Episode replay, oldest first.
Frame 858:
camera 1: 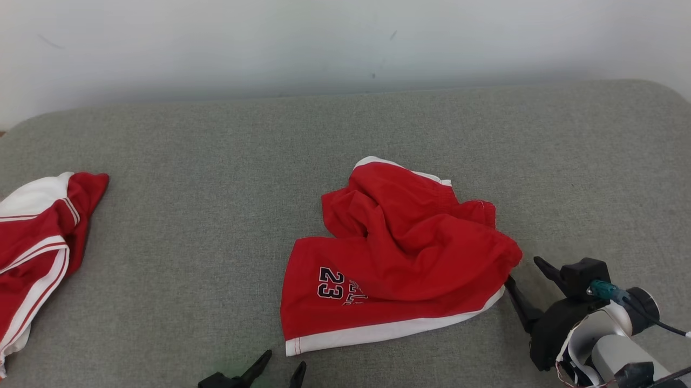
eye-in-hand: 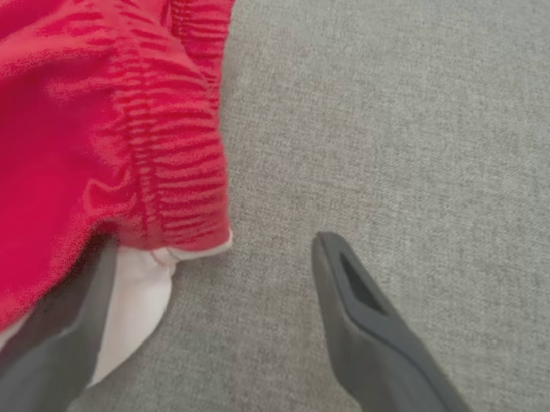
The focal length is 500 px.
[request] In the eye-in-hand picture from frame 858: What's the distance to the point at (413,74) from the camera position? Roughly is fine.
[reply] 7 inches
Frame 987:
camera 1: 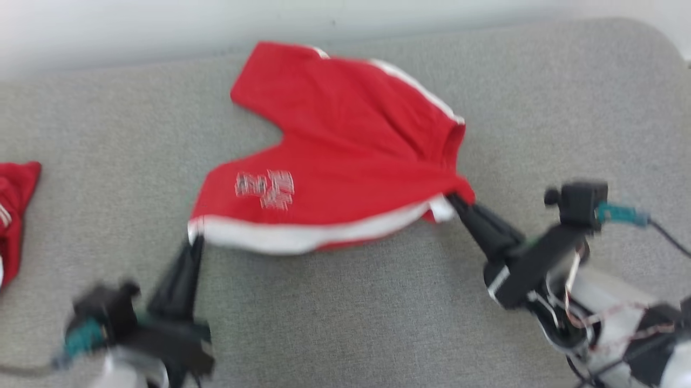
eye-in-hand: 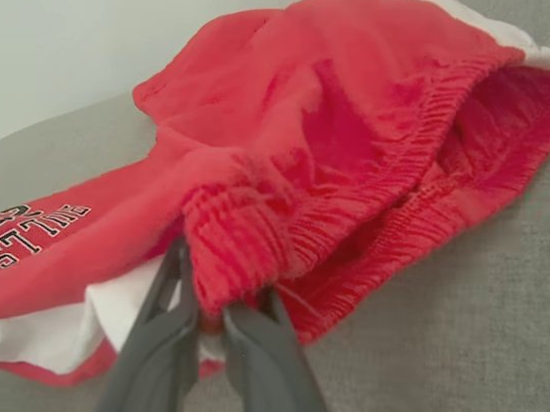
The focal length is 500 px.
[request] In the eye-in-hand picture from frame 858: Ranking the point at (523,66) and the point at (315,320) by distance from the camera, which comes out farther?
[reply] The point at (523,66)
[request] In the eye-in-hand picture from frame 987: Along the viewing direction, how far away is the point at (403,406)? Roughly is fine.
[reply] 5 inches
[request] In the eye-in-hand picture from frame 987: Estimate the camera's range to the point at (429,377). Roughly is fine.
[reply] 5 inches
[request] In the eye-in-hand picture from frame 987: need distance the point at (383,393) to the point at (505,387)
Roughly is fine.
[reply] 1 inch
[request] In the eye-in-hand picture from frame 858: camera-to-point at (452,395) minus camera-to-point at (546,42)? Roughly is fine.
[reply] -5 inches
